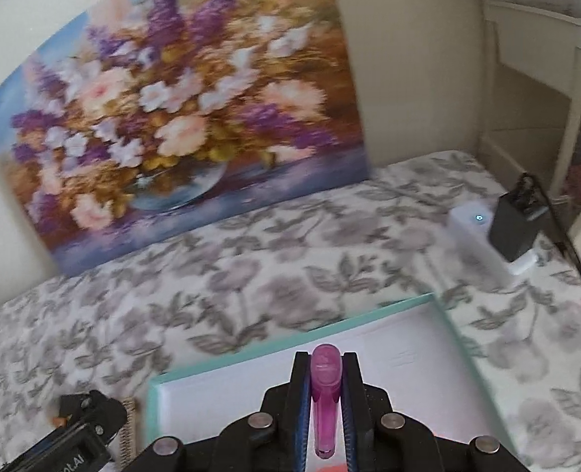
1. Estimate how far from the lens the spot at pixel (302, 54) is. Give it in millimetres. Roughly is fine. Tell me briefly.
About 351 millimeters.
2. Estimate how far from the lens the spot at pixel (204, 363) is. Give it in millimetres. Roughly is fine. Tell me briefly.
About 264 millimeters.
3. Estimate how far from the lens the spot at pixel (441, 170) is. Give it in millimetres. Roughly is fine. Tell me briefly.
About 438 millimeters.
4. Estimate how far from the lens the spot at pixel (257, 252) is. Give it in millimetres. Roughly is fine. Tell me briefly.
About 393 millimeters.
